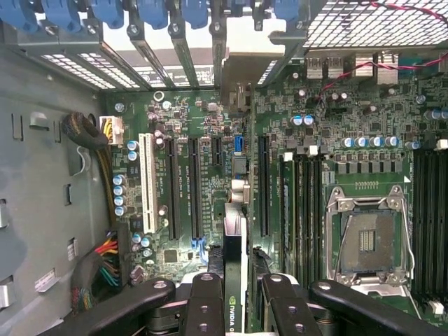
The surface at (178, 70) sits 0.19 m from the camera.
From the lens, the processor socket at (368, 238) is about 0.25 m away.
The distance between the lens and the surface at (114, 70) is 0.18 m.
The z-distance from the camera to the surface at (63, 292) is 0.18 m.
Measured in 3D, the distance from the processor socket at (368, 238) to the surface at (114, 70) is 0.25 m.
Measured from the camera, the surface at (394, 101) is 0.25 m away.
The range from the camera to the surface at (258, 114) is 0.25 m.
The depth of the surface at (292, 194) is 0.25 m.
